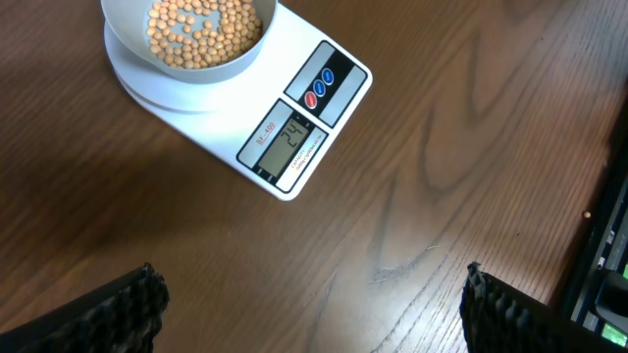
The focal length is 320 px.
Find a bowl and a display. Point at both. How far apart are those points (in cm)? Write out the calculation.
Bowl: pixel (119, 14), depth ≈ 21.9 cm
Display: pixel (288, 140), depth ≈ 28.1 cm
Gap in the image plane ≈ 13.9 cm
Depth gap = 28.1 - 21.9 = 6.2 cm
Straight-line distance = √(gap in the image plane² + depth gap²) = √(13.9² + 6.2²) = 15.2 cm
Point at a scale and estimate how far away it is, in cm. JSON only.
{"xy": [265, 118], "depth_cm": 27.8}
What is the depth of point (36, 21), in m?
0.29
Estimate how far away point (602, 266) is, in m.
0.31
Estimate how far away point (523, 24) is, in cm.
36.4
